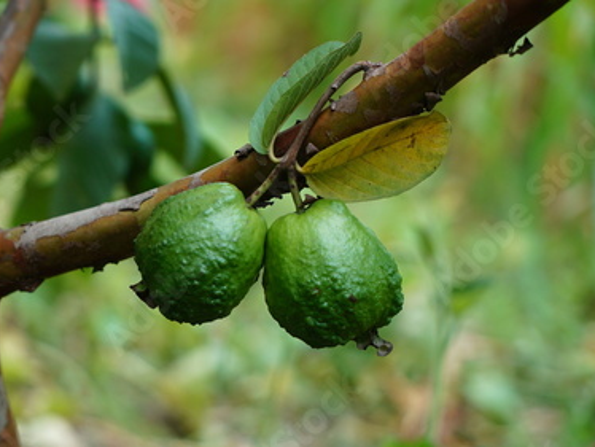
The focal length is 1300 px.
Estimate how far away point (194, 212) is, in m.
0.516
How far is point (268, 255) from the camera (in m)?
0.527
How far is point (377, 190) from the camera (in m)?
0.531
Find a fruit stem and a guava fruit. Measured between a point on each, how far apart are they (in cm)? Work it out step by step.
Fruit stem: at (304, 137), depth ≈ 52.5 cm
Guava fruit: at (330, 277), depth ≈ 51.2 cm
Offset in the image plane ≈ 5.7 cm
Depth offset = 52.5 - 51.2 = 1.3 cm
Distance = √(offset in the image plane² + depth offset²) = √(5.7² + 1.3²) = 5.8 cm
